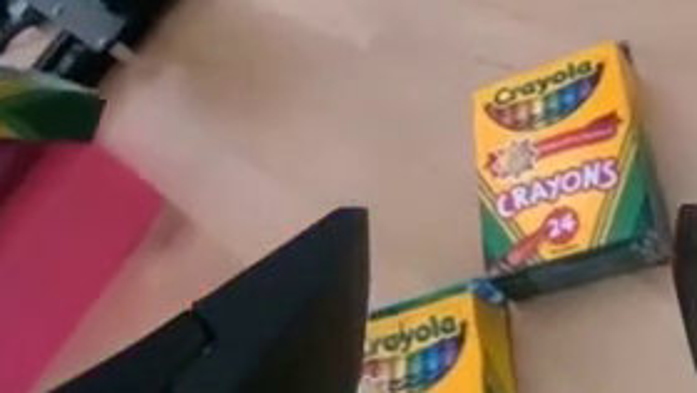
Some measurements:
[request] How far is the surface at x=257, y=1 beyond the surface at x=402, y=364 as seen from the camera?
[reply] 0.241m
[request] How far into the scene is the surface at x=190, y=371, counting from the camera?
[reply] 0.066m
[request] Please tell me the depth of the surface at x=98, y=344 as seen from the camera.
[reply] 0.509m
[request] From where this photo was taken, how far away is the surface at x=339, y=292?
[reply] 0.088m
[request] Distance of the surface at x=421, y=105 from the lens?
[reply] 0.435m
